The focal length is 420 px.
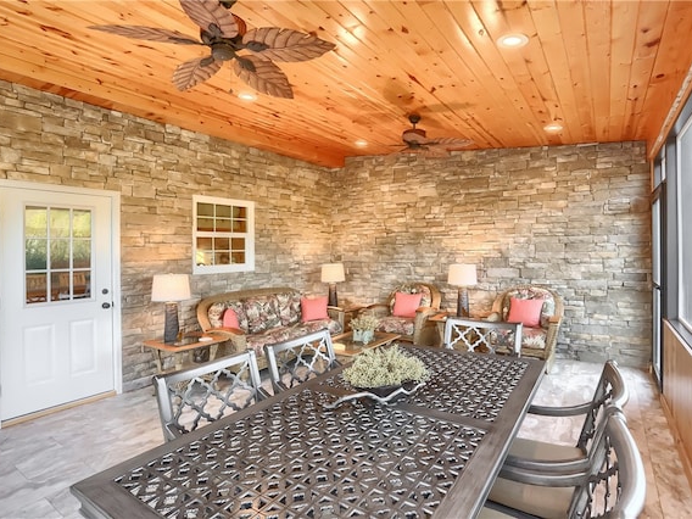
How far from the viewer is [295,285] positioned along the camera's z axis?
643 cm

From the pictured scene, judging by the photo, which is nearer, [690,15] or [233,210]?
[690,15]

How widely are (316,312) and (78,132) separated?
3.31 metres

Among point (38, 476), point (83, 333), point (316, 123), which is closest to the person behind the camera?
point (38, 476)

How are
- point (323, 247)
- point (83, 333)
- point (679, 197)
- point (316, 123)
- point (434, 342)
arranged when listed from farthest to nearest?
point (323, 247) → point (434, 342) → point (316, 123) → point (83, 333) → point (679, 197)

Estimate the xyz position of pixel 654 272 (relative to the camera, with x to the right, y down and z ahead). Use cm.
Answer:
(350, 15, 461)

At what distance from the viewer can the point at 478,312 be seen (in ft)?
19.1

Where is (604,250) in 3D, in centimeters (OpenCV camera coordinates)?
(325, -11, 513)

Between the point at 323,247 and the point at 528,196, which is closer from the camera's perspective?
the point at 528,196

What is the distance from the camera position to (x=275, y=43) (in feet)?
6.76

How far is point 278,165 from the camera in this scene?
20.1ft

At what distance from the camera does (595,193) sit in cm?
517

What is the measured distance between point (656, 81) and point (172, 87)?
13.1 ft

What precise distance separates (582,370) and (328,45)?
465cm

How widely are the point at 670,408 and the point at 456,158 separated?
3.96 metres

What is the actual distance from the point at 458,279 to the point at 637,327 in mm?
2195

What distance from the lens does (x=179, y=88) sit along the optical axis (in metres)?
2.53

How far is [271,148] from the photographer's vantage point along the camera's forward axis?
5757 millimetres

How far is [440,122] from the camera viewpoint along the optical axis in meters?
4.53

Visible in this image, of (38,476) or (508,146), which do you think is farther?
(508,146)

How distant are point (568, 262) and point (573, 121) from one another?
6.18ft

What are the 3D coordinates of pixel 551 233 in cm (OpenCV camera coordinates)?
(273, -35, 544)

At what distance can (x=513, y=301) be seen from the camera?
5272 millimetres
